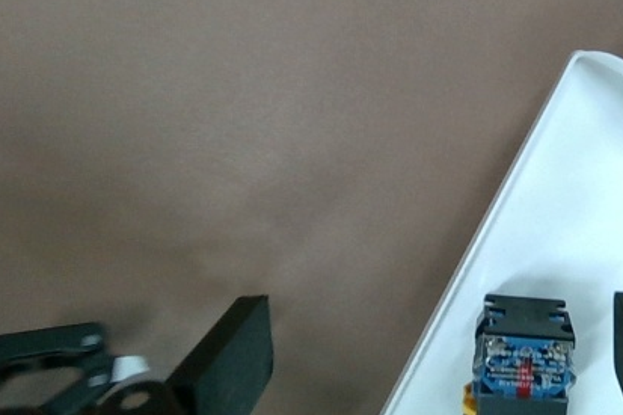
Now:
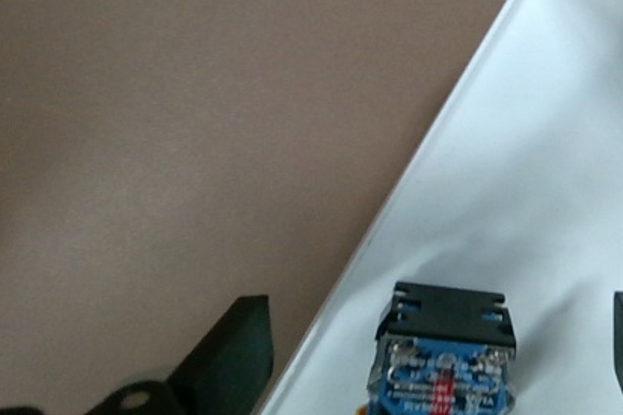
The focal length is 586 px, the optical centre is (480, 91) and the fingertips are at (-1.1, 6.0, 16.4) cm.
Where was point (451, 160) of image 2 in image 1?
[520, 206]
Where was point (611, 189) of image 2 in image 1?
out of view
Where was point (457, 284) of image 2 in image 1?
[530, 294]
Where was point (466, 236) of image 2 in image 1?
[535, 259]
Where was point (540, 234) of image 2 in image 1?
[589, 256]
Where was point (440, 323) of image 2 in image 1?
[519, 325]
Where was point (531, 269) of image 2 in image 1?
[584, 281]
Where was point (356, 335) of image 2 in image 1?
[460, 332]
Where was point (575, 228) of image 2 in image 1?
[614, 250]
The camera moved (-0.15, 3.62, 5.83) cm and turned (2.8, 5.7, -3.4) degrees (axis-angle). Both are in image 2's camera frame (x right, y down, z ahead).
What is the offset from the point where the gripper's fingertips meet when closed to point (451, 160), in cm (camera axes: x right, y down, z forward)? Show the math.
Match in image 1: (520, 206)
Lens distortion: small
With the camera's turn undone = (520, 206) rotated by (-2.8, -5.7, 3.4) degrees = (454, 236)
Disparity in y = 236 − 160 = 76 px
Pixels from centre = 236 − 91 = 145 px
Depth = (focal length × move down − pixels from centre × move ahead) / disparity = (586 × 3.62 − 145 × 5.83) / 76 = (2121.32 − 845.35) / 76 = 1275.97 / 76 = 16.8 cm
Right of the camera = (x − centre x) × depth / focal length = (451 − 480) × 16.8 / 586 = -0.8 cm
Down from the camera = (y − centre y) × depth / focal length = (160 − 91) × 16.8 / 586 = 2.0 cm
From the fingertips = (right, down, depth) − fingertips = (-0.8, 2.0, 16.8) − (-1.1, 6.0, 16.4) = (0.3, -4.0, 0.4) cm
Would closing now pinch that exact spot? no
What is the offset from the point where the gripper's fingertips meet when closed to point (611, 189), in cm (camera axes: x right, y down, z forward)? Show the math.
Match in image 1: out of view, so can't triangulate
Depth by eye ≈ 17.1 cm
Right of the camera = (x − centre x) × depth / focal length = (611 − 480) × 17.1 / 586 = 3.8 cm
Down from the camera = (y − centre y) × depth / focal length = (189 − 91) × 17.1 / 586 = 2.9 cm
From the fingertips = (right, down, depth) − fingertips = (3.8, 2.9, 17.1) − (-1.1, 6.0, 16.4) = (4.9, -3.1, 0.7) cm
Would closing now pinch that exact spot? no
